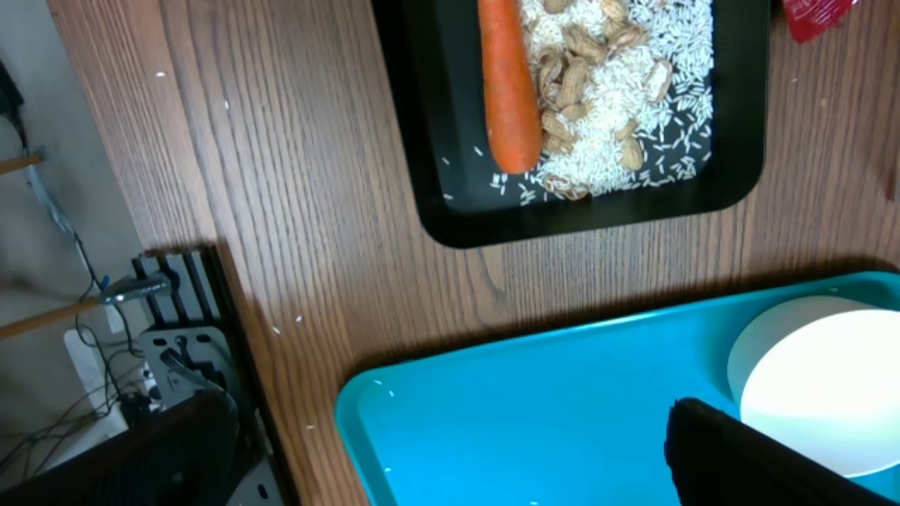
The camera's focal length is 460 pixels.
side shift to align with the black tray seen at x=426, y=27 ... 1.4 centimetres left
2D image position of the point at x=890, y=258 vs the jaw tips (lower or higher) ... higher
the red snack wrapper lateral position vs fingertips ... 17.7 centimetres right
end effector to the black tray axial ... 22.5 centimetres
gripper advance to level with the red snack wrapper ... 17.8 centimetres
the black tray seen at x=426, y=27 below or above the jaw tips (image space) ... above
